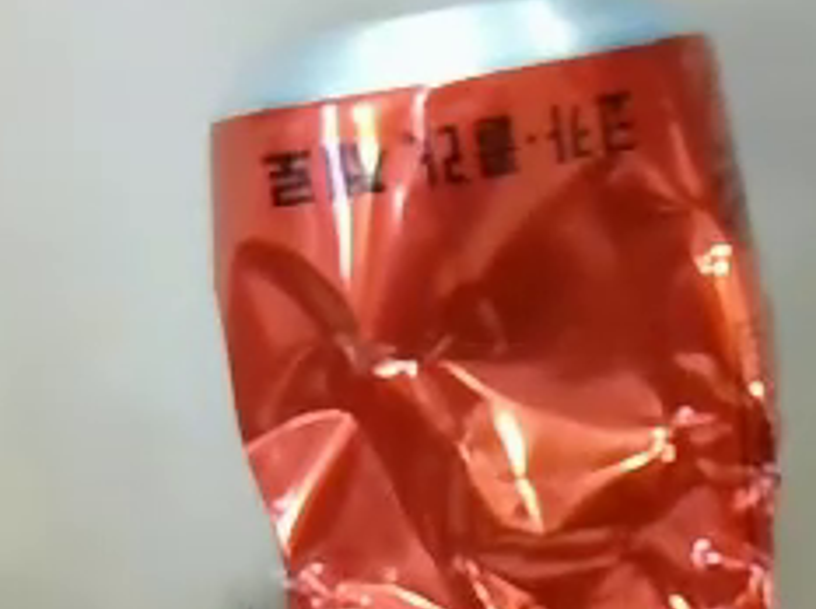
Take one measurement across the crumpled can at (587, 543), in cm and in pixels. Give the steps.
Physical size ≈ 4.5 cm
Endpoints: (288, 584), (770, 519)
Size in the image = √((770 - 288)² + (584 - 519)²) = 486 px
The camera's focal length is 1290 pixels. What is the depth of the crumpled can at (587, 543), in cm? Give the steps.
Depth = focal length · physical size / size in the image = 1290 · 4.5 / 486 = 11.9 cm
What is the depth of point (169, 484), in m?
0.15
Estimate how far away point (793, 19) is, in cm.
15.5
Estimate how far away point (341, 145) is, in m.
0.11
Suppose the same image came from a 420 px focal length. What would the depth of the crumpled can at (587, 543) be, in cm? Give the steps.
Depth = focal length · physical size / size in the image = 420 · 4.5 / 486 = 3.9 cm
